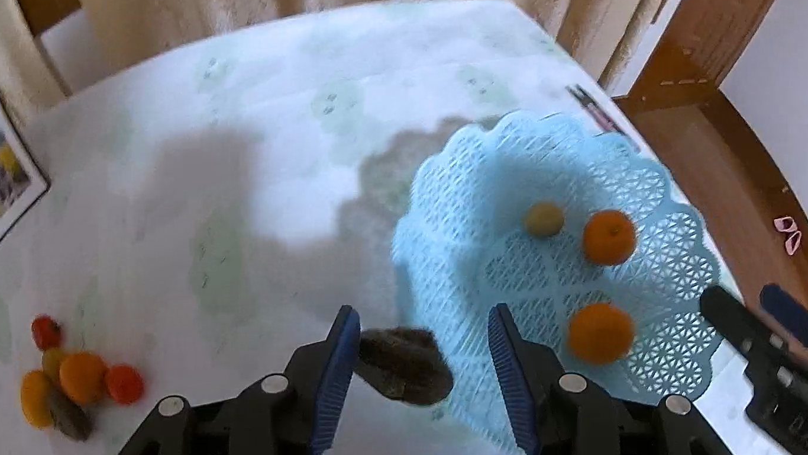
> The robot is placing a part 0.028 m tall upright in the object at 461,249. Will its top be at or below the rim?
yep
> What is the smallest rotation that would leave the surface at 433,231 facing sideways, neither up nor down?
37°
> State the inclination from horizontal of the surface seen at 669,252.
51°
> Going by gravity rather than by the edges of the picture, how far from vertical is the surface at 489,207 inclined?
53°
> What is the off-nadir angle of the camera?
28°
